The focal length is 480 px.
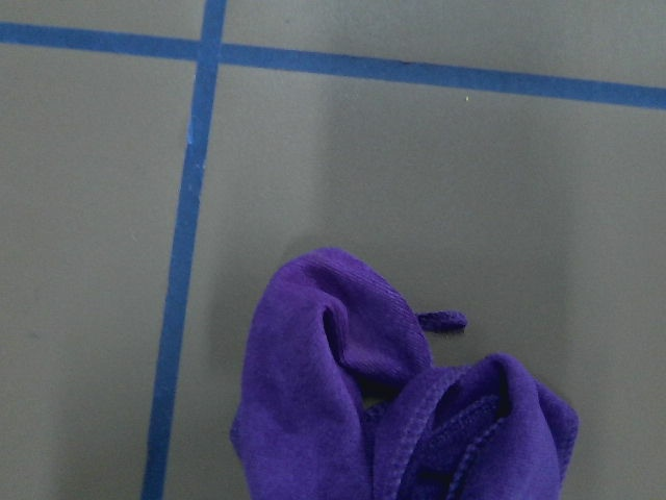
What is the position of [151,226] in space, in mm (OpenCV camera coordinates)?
(-84, -10, 220)

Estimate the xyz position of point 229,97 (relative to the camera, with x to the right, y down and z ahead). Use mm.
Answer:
(-49, -70, 223)

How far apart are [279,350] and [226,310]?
4.8 centimetres

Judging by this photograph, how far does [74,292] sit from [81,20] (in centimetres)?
12.7

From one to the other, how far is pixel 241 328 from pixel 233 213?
5.3 cm

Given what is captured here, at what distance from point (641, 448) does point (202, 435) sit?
7.78 inches

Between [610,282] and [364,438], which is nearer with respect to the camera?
[364,438]

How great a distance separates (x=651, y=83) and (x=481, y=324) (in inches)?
5.42

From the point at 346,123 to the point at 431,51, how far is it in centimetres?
5.2

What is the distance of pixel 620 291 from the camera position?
21.8 cm

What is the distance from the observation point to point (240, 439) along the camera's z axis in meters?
0.188

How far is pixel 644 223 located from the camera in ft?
0.721

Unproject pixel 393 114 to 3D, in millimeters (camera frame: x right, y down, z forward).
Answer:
(28, -62, 222)

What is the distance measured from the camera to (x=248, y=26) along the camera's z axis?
0.736ft

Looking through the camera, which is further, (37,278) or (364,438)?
(37,278)

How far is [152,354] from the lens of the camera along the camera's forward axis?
21.7 cm

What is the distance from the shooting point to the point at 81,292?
219 mm

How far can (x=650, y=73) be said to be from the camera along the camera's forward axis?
0.223 meters

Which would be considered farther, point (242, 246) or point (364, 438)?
point (242, 246)

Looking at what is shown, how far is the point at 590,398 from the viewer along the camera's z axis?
21.6cm

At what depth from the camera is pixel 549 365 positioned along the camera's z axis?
21.7 centimetres
